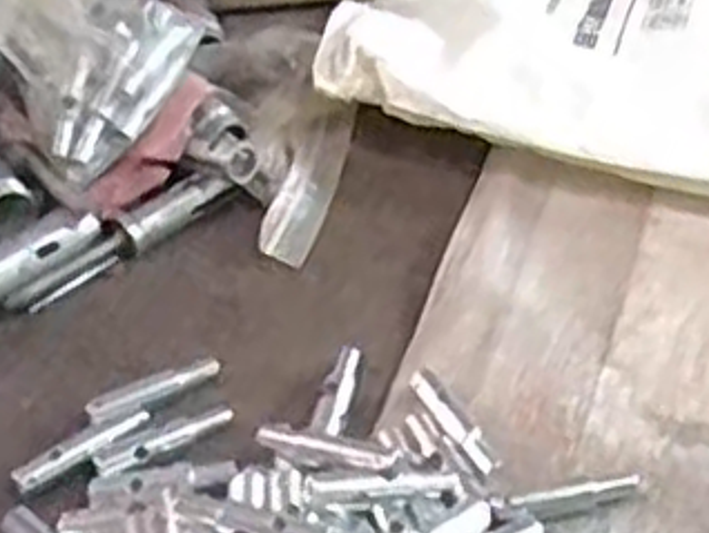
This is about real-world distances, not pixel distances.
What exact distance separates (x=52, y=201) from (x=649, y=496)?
0.283 meters

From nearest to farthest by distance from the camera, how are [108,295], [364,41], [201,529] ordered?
[201,529]
[108,295]
[364,41]

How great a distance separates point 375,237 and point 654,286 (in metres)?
0.123

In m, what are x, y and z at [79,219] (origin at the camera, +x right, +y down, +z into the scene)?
(-0.119, -0.020, 0.546)

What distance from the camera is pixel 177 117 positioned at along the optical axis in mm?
562

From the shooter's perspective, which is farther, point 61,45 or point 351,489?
point 61,45

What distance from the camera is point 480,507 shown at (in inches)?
16.45

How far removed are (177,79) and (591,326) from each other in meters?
0.219

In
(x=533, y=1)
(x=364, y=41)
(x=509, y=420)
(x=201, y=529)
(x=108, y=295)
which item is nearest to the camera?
(x=201, y=529)

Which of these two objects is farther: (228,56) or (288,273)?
(228,56)

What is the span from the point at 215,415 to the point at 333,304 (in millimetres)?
75

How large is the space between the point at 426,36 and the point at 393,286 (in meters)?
0.154

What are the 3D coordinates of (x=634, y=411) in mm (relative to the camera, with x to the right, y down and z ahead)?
(103, 53, 459)

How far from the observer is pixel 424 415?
1.514 feet

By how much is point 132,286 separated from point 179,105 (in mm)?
86

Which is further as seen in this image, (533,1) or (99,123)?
(533,1)

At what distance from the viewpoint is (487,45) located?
2.032 feet

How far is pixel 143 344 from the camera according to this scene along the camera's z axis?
51.2 centimetres

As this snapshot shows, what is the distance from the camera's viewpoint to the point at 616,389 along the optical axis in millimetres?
467

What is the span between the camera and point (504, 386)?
0.469m

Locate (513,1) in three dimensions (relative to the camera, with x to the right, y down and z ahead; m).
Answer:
(0.085, -0.141, 0.654)

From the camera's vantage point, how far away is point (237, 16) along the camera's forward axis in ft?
2.255

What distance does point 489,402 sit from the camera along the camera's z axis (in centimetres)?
46.3
